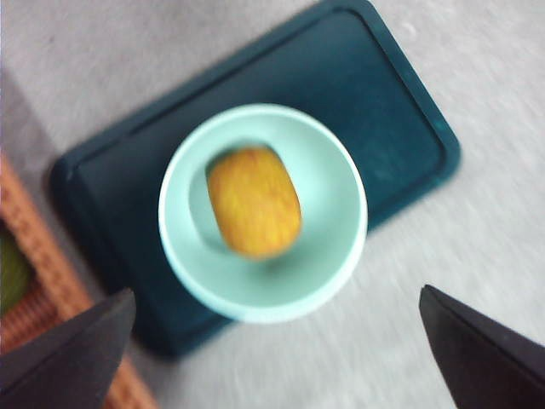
Query: How far is the green fruit located at column 15, row 273 laterally from where the fingertips are?
Result: 6.1 inches left
Query: how far is the green fruit located at column 15, row 273 in front of gripper along the direction its pointing
Result: 3.6 inches
Query: Along the approach direction, how far must the gripper still advance to reach the bowl located at column 283, row 287?
Result: 4.2 inches
